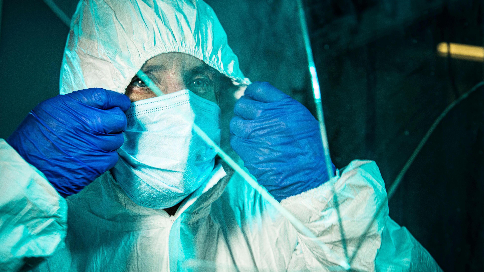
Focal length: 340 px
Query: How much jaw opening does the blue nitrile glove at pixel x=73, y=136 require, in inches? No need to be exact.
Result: 4 inches
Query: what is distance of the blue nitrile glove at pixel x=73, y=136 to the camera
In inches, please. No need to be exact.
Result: 11 inches
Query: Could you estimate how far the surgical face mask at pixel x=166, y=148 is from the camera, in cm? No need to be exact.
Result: 35 centimeters
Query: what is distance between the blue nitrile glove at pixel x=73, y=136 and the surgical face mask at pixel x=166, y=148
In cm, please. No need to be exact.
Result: 9 centimeters
